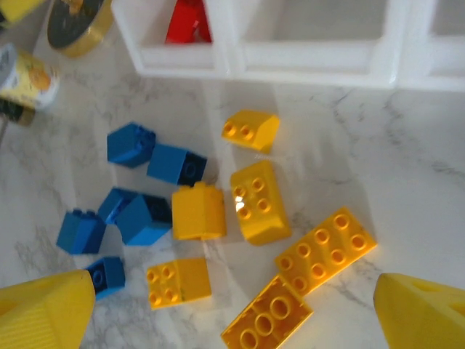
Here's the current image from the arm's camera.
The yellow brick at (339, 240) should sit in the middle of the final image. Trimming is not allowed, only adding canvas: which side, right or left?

Right

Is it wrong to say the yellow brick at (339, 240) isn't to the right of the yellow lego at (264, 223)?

Yes

